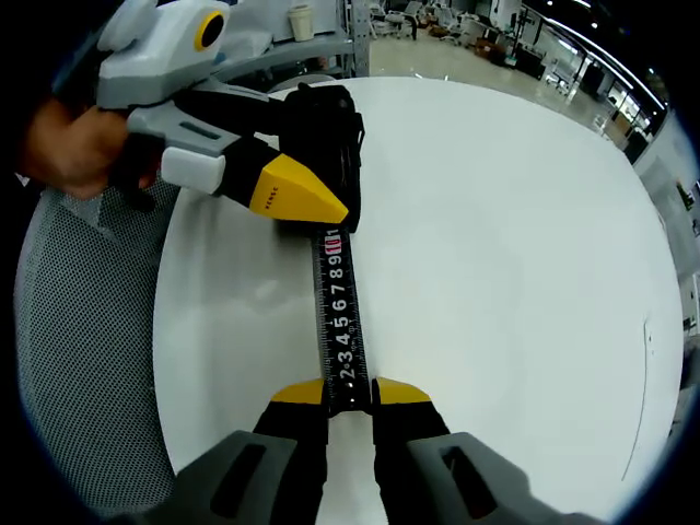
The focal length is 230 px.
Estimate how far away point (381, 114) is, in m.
0.218
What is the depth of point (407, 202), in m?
0.172
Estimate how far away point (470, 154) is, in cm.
19.2
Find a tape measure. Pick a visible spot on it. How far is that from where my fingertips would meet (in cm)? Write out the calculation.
Where the fingertips would meet: pixel (360, 376), depth ≈ 12.5 cm
Tape measure: pixel (341, 343), depth ≈ 11.7 cm
Ahead = object depth - fingertip depth = 11.7 - 12.5 = -0.8 cm
Right of the fingertips ≈ -1.0 cm
Down from the fingertips ≈ -2.3 cm
Distance = √(ahead² + right² + down²) = √((-0.8)² + (-1.0)² + (-2.3)²) = 2.6 cm
